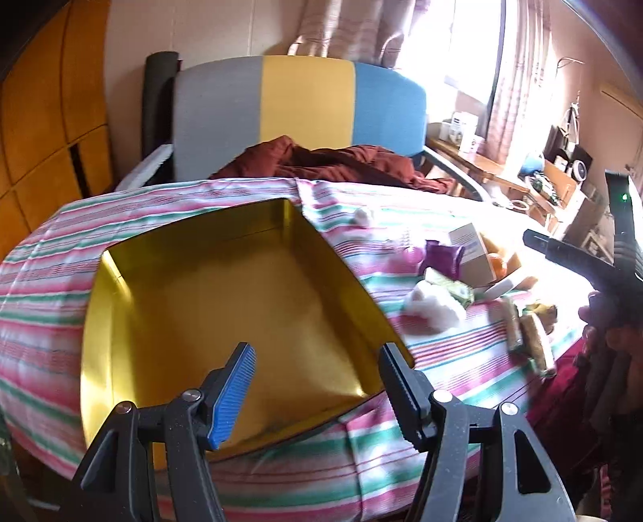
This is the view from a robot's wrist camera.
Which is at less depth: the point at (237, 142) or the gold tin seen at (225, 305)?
The gold tin seen at (225, 305).
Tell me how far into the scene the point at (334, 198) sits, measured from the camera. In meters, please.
Approx. 0.441 m.
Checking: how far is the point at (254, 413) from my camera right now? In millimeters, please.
Approx. 183 mm.
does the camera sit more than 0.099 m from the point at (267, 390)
Yes.
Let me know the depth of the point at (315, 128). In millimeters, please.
Approx. 851 mm.
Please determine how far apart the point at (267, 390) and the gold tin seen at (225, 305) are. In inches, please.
Approx. 4.2 in.
